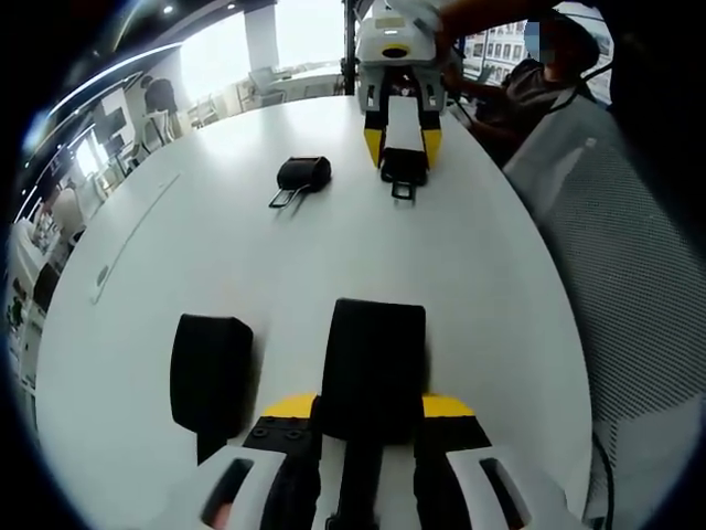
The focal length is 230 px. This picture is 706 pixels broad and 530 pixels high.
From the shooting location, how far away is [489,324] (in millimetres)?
144

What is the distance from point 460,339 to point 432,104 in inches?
9.31

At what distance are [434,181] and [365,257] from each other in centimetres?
13.6

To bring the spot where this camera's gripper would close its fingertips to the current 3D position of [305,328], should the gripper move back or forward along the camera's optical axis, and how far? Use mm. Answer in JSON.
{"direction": "forward", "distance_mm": 30}

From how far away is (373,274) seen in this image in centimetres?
16.8

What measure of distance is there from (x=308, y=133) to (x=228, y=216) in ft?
0.754

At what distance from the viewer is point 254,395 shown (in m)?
0.120

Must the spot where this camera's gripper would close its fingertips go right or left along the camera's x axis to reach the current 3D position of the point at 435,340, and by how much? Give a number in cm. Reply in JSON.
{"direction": "right", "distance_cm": 4.1}

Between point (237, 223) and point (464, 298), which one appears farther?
point (237, 223)

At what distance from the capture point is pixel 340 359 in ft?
0.355

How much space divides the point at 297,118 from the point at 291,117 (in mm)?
28

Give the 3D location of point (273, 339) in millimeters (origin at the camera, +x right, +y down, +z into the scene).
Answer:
(-60, 37, 141)

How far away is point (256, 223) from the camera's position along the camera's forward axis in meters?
0.204

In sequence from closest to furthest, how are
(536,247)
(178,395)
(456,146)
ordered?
(178,395) < (536,247) < (456,146)

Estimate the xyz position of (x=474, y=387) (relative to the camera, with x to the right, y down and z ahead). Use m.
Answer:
(0.067, 0.064, 0.121)

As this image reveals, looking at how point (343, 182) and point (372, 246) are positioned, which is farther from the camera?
point (343, 182)

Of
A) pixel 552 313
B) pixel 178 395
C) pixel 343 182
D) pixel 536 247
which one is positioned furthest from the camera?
pixel 343 182

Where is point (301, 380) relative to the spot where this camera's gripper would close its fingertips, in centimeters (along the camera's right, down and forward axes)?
(-4.1, -0.1, 1.1)

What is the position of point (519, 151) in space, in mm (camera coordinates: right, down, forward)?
(223, -189, 244)

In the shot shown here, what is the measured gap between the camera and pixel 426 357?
0.134 metres

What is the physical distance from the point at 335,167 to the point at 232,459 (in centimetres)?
28.5

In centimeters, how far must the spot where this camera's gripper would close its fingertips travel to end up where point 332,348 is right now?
3.3

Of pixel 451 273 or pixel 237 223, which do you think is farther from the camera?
pixel 237 223

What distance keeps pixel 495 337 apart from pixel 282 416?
0.448ft

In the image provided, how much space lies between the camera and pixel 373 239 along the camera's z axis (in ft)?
0.614

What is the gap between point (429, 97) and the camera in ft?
0.618

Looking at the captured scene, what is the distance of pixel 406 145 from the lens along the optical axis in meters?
0.294
